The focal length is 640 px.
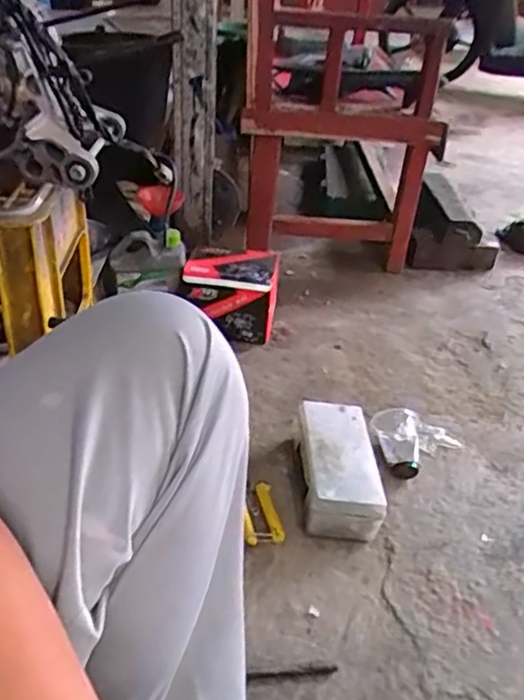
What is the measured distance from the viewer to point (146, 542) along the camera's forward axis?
0.40 metres

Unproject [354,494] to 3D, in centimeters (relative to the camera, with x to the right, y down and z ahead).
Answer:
(11.7, 18.5, 84.7)

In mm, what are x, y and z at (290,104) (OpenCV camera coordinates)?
(63, -545, 1404)

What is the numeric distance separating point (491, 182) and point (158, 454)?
233.4 cm

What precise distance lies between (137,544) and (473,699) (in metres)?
0.53

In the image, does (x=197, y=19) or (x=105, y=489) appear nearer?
(x=105, y=489)

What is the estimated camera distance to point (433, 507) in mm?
957

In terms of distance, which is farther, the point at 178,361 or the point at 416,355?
the point at 416,355

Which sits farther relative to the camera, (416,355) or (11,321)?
(416,355)

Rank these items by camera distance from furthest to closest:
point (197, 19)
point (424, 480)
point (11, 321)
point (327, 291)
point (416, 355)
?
point (327, 291) → point (416, 355) → point (197, 19) → point (424, 480) → point (11, 321)

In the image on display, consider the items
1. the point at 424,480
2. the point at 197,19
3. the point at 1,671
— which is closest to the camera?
the point at 1,671

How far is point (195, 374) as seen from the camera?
414 mm

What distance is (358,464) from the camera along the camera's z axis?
0.91m

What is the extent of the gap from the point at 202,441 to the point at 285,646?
445 millimetres

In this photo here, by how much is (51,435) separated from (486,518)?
0.75m

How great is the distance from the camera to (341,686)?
0.72 metres

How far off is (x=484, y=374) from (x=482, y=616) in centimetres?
55.2

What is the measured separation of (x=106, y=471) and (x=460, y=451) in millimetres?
809

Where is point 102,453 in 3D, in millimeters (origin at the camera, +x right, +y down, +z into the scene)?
(-95, 61, 385)

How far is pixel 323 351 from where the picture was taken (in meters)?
1.25

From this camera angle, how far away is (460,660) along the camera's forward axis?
2.544 feet

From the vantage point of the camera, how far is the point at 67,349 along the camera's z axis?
15.56 inches

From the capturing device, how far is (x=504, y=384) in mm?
1253
